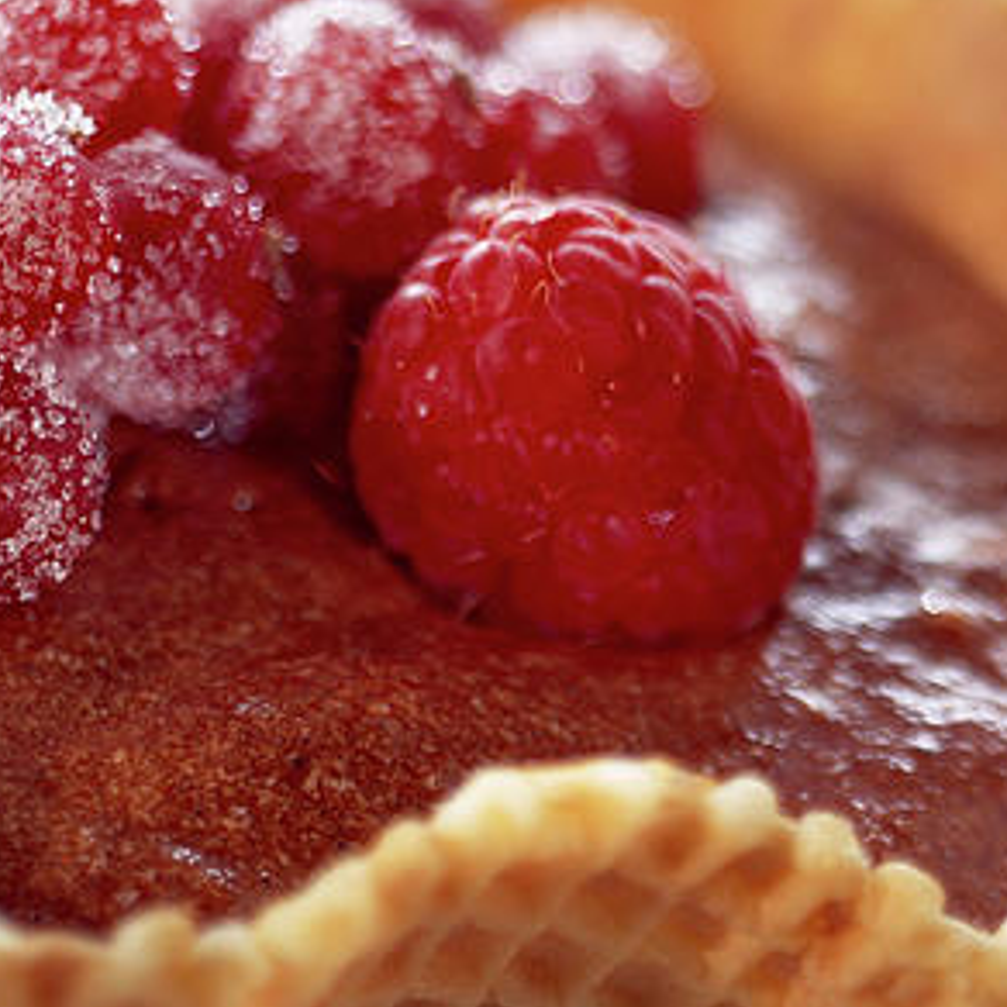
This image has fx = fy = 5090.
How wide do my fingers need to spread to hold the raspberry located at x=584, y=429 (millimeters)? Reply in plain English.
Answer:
A gripper closing on the raspberry located at x=584, y=429 needs an opening of about 20 mm.
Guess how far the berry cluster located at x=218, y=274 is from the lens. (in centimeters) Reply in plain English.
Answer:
The z-distance from the camera to the berry cluster located at x=218, y=274 is 20.0 cm.
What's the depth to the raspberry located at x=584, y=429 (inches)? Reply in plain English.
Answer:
The raspberry located at x=584, y=429 appears at a camera distance of 7.9 in.
